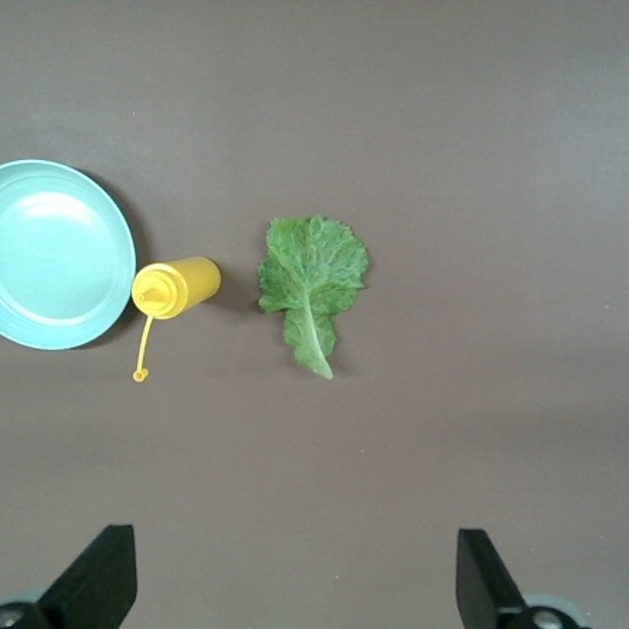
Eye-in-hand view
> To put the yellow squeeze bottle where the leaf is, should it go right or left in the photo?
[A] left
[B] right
B
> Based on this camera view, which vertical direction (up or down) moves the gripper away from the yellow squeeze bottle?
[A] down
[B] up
A
